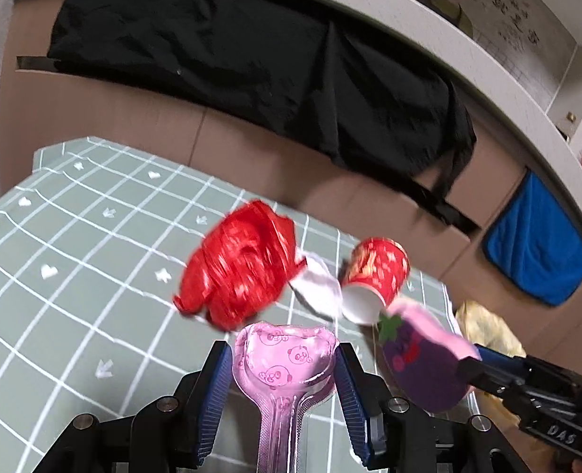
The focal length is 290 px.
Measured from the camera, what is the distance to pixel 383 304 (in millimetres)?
257

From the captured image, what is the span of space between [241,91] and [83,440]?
357 millimetres

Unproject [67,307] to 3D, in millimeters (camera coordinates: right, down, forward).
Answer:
(-166, 47, 164)

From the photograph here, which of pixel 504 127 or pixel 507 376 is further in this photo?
pixel 504 127

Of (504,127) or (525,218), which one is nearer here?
(504,127)

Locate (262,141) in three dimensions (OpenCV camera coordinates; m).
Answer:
(-0.036, -0.126, 0.369)

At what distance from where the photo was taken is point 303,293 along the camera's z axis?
0.901ft

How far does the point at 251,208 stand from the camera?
0.228 m

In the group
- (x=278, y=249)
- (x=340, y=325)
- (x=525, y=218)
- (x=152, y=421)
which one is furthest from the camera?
(x=525, y=218)

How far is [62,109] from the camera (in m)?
0.339

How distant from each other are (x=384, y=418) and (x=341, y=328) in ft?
0.688

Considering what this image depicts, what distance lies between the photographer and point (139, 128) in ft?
1.193

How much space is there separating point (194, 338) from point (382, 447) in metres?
0.172

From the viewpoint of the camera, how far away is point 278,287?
209 mm

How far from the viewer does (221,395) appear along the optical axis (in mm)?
89

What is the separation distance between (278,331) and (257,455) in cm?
9.7

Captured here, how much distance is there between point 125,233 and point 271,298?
0.159 metres

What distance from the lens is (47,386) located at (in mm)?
115

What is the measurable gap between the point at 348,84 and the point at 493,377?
32.6 cm

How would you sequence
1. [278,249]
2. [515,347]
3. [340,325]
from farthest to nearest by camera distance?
[515,347] > [340,325] > [278,249]

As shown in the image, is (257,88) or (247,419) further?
(257,88)

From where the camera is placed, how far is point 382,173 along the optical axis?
36.8 centimetres

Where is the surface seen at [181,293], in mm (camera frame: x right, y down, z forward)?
(-82, 42, 205)
